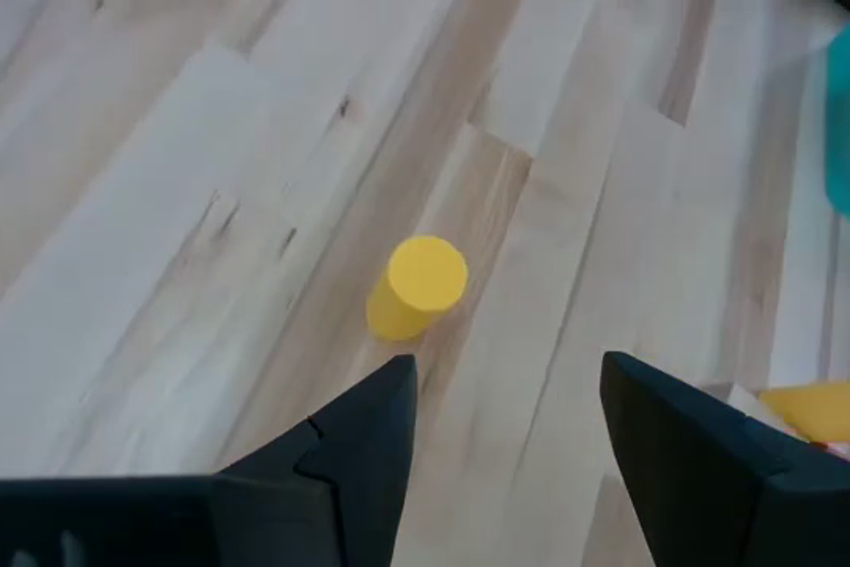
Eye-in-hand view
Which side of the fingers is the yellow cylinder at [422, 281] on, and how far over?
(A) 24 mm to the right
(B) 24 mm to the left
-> (B) 24 mm to the left
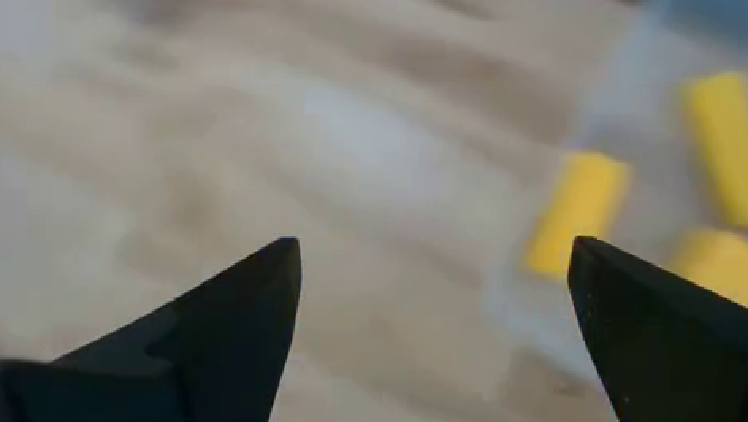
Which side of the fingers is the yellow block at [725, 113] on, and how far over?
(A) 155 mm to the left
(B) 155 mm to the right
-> (B) 155 mm to the right
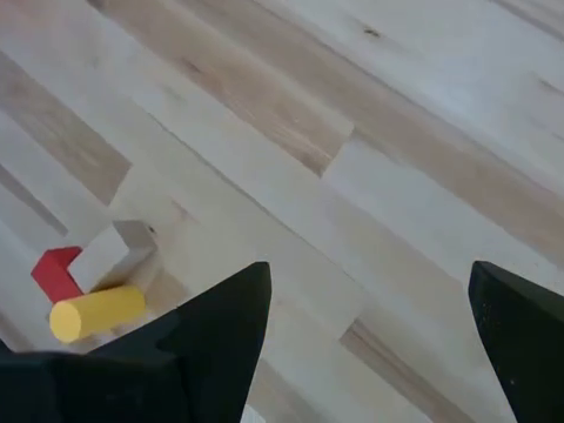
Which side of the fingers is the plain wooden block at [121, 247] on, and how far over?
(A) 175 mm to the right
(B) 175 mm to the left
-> (B) 175 mm to the left
